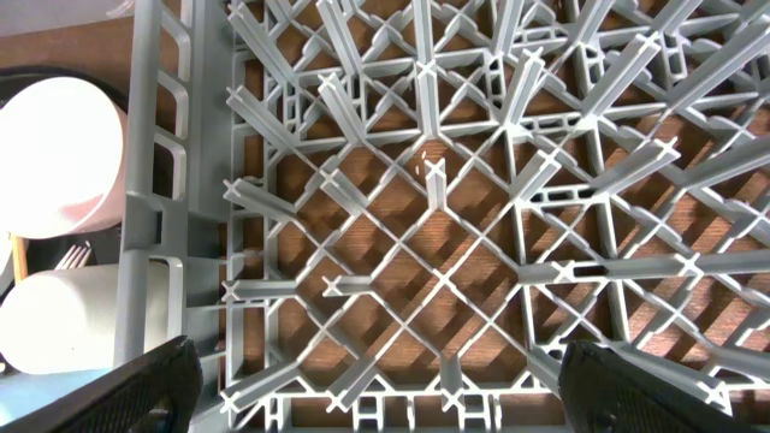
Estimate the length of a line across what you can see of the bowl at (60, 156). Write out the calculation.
True size ≈ 11.8 cm
Opposite edges: (63, 77), (63, 235)
Apparent size = 235 − 77 = 158 px
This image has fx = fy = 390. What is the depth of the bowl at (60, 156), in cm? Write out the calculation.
Depth = focal length × true size ÷ apparent size = 390 × 11.8 ÷ 158 = 29.1 cm
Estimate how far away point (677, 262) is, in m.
0.167
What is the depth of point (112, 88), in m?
0.338
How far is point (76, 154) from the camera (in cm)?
32.7
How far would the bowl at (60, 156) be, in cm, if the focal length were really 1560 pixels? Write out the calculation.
Depth = focal length × true size ÷ apparent size = 1560 × 11.8 ÷ 158 = 116.5 cm
